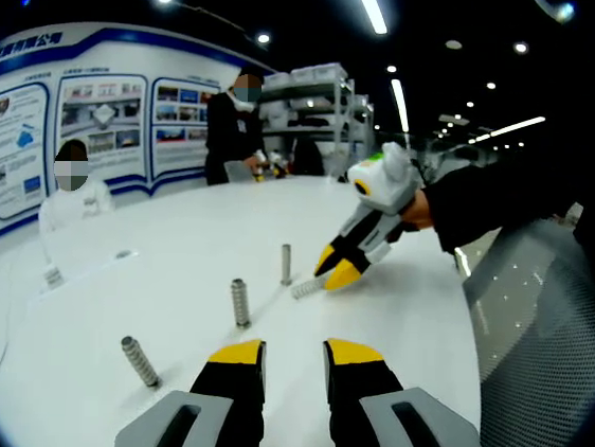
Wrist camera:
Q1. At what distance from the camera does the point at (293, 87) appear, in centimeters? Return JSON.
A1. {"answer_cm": 237.6}

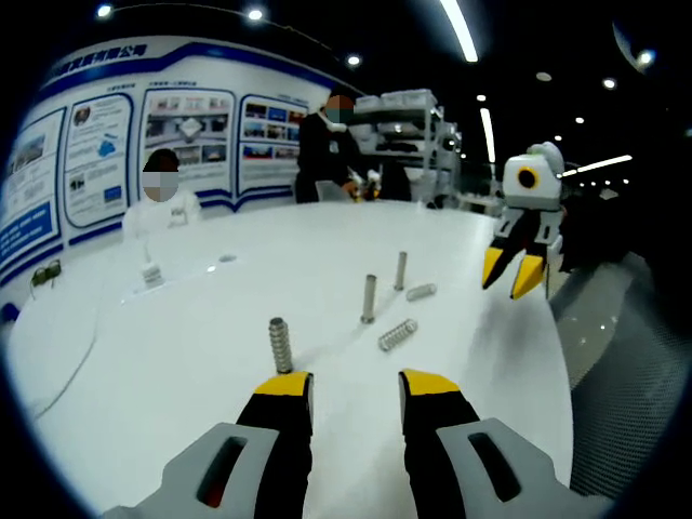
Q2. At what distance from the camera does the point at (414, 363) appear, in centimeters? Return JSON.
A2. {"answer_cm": 20.2}

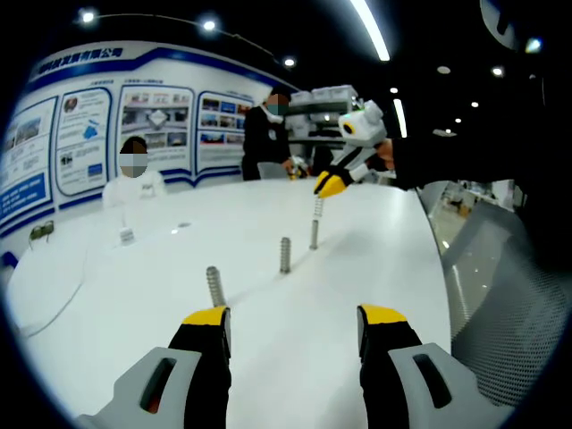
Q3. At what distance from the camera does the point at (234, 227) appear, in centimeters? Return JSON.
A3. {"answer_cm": 46.5}

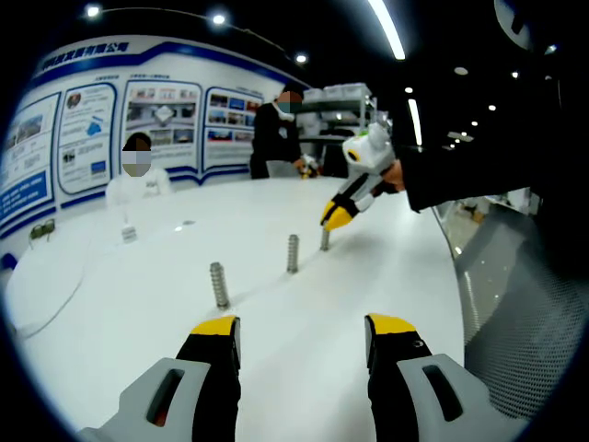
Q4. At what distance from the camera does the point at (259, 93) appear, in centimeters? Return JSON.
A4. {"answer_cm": 236.4}

